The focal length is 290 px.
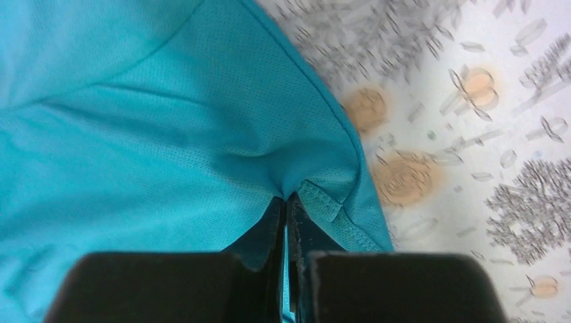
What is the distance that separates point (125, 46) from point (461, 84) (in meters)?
0.147

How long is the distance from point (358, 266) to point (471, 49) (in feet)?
0.369

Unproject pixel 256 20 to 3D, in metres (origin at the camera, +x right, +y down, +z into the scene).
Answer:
(-0.013, -0.060, 0.120)

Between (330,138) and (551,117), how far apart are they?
0.088 metres

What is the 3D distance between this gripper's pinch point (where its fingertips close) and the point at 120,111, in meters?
0.099

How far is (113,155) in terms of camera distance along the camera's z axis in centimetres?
16.5

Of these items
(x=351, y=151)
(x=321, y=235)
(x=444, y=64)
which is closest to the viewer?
(x=321, y=235)

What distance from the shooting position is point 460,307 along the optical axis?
0.030 metres

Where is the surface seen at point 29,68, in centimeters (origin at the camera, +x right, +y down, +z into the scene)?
(-13.3, -4.9, 14.8)

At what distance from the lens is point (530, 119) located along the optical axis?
0.380 feet

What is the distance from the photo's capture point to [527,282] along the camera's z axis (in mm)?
151

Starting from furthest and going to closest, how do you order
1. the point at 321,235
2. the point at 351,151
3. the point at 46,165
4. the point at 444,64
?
the point at 46,165 > the point at 351,151 > the point at 444,64 > the point at 321,235

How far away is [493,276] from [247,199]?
0.138 meters

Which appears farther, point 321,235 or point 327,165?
point 327,165

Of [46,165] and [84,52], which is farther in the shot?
[46,165]

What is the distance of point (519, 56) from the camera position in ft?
0.351

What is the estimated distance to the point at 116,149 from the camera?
16.2cm

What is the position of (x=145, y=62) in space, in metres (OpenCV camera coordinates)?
(-0.067, -0.049, 0.136)

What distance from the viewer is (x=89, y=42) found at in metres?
0.135

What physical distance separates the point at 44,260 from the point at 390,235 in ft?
0.833

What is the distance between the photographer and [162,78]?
138 mm

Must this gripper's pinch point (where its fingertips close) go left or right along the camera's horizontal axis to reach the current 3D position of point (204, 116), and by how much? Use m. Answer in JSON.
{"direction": "left", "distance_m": 0.040}

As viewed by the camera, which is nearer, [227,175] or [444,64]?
[444,64]

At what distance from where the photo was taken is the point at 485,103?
0.117m

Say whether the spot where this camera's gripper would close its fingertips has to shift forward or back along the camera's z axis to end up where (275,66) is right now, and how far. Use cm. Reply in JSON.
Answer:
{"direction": "back", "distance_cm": 2.3}

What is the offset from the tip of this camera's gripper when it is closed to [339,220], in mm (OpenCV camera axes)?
(27, 10, 0)

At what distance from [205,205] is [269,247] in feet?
0.310
